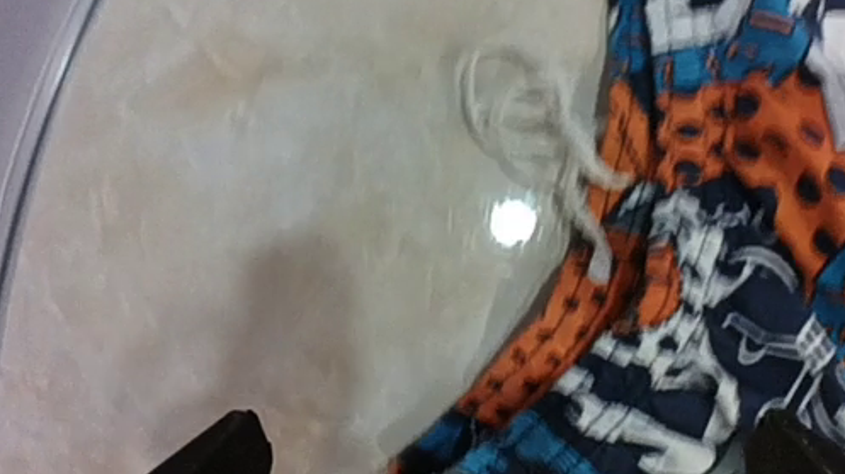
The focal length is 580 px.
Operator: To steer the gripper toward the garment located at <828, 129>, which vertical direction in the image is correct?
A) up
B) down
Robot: A
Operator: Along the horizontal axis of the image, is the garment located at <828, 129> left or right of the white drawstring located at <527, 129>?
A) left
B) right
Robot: B
